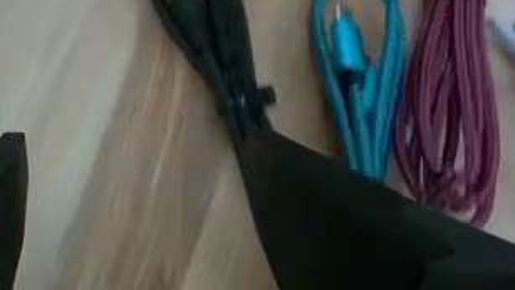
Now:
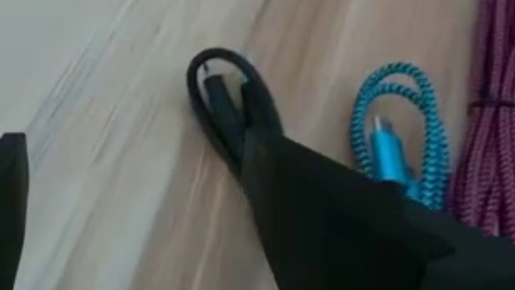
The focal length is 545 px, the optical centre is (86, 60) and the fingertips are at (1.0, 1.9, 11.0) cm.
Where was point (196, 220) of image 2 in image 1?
[155, 110]
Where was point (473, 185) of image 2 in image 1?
[429, 74]
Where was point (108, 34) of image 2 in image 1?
out of view
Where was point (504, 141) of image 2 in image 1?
[458, 34]
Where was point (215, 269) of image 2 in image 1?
[174, 160]
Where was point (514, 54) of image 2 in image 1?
out of view
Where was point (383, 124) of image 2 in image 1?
[343, 12]
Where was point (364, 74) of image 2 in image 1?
out of view
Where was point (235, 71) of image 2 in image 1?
out of view
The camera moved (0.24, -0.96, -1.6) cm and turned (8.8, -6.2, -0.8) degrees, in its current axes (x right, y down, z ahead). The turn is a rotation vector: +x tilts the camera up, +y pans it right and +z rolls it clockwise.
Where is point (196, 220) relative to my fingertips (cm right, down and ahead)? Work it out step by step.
Match in image 1: (155, 110)
Lens distortion: small
Without the rotation = (155, 110) rotated by (-8.8, 6.2, 0.8) degrees = (217, 200)
Parallax in x = 217 − 196 = 21 px
Pixels from centre = 217 − 86 = 131 px
Depth = (focal length × move right − pixels from centre × move ahead) ÷ parallax = (545 × 0.24 − 131 × (-1.6)) ÷ 21 = (130.8 − (-209.6)) ÷ 21 = 340.4 ÷ 21 = 16.2 cm
Right of the camera = (x − centre x) × depth ÷ focal length = (196 − 86) × 16.2 ÷ 545 = 3.3 cm
Down from the camera = (y − centre y) × depth ÷ focal length = (220 − 60) × 16.2 ÷ 545 = 4.8 cm
Offset = (right, down, depth) − fingertips = (3.3, 4.8, 16.2) − (1.0, 1.9, 11.0) = (2.3, 2.9, 5.2) cm
Would the fingertips close on that exact spot? no
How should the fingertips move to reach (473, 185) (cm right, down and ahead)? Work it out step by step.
Match in image 1: (429, 74)
Lens distortion: small
Without the rotation = (429, 74) rotated by (-8.8, 6.2, 0.8) degrees = (524, 169)
Parallax in x = 524 − 473 = 51 px
Pixels from centre = 524 − 86 = 438 px
Depth = (focal length × move right − pixels from centre × move ahead) ÷ parallax = (545 × 0.24 − 438 × (-1.6)) ÷ 51 = (130.8 − (-700.8)) ÷ 51 = 831.6 ÷ 51 = 16.3 cm
Right of the camera ≈ 11.8 cm
Down from the camera ≈ 3.8 cm
Offset = (right, down, depth) − fingertips = (11.8, 3.8, 16.3) − (1.0, 1.9, 11.0) = (10.8, 1.9, 5.3) cm
Would the fingertips close on that exact spot? no
